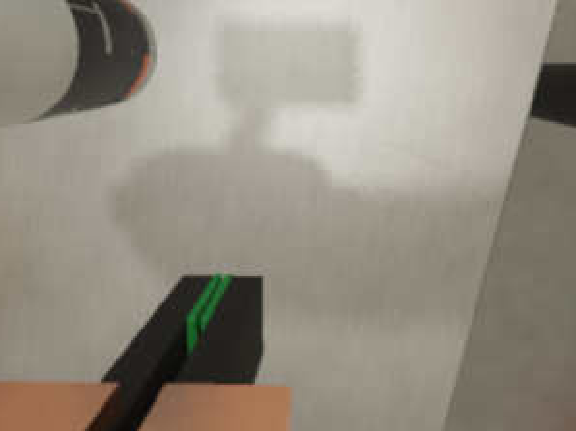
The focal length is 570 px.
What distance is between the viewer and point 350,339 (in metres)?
0.352

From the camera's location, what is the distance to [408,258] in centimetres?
33.7

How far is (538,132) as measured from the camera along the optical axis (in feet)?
3.462

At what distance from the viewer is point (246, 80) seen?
0.316 metres

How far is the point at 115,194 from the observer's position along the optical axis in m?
0.335

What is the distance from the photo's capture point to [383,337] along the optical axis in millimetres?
351

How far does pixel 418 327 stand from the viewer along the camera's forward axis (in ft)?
1.143

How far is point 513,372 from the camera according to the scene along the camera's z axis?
46.63 inches

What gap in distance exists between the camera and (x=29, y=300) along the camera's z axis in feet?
1.162
